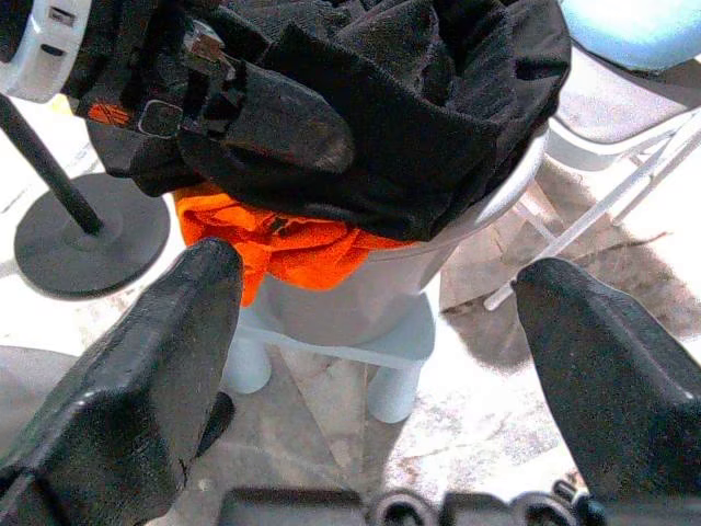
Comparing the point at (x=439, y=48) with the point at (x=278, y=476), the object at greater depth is the point at (x=278, y=476).
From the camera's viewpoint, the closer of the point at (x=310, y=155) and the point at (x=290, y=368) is the point at (x=310, y=155).
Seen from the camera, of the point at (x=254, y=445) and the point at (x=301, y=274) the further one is the point at (x=254, y=445).
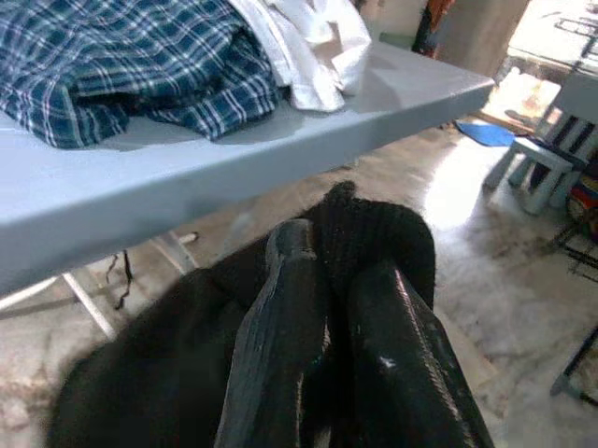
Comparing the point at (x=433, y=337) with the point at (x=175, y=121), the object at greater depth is the point at (x=175, y=121).
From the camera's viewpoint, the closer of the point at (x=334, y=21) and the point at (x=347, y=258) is the point at (x=347, y=258).
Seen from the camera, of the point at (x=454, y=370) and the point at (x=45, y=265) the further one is the point at (x=45, y=265).
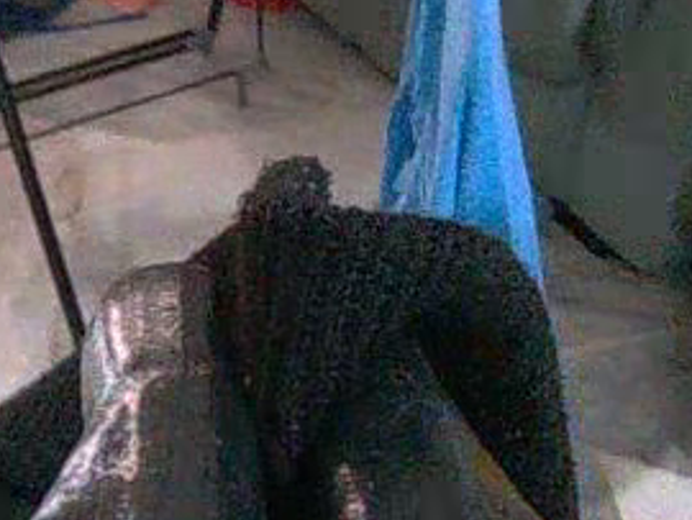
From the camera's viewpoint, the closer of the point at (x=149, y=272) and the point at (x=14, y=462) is the point at (x=149, y=272).
